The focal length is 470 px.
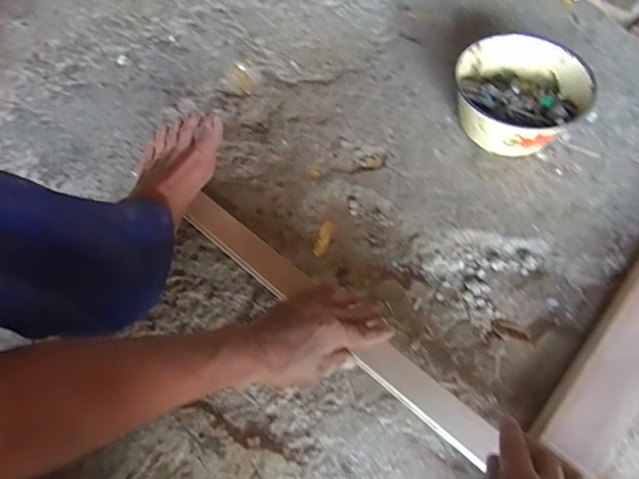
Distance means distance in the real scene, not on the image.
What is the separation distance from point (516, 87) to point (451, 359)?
1.272 ft

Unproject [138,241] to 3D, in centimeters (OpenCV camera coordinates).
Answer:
(-18.0, 0.2, 46.8)

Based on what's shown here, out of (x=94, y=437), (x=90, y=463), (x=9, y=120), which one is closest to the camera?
(x=94, y=437)

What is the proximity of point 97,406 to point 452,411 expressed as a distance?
32.6 centimetres

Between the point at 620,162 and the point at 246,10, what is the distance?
680mm

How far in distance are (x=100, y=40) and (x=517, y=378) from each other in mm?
850

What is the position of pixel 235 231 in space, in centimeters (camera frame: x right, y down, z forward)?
(-10.9, -1.1, 61.2)

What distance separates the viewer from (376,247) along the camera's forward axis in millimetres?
631

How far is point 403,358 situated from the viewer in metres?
0.525

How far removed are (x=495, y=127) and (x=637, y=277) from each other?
250 mm

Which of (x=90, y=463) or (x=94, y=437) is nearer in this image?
(x=94, y=437)

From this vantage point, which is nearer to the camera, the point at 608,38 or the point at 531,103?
the point at 531,103

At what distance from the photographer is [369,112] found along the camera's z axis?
0.735m

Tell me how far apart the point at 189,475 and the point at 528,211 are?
530 mm

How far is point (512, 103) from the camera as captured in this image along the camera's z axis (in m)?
0.643

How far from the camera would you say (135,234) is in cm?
46.2

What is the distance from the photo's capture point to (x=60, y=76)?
2.595ft

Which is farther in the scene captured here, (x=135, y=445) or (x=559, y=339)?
(x=559, y=339)

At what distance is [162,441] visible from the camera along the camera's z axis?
50.3cm

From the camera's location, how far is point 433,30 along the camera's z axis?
823 mm

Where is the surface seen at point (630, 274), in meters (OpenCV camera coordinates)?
(0.374, 0.042, 0.567)

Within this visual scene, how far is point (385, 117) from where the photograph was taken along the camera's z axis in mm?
729

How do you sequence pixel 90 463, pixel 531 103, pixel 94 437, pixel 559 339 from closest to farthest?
pixel 94 437
pixel 90 463
pixel 559 339
pixel 531 103
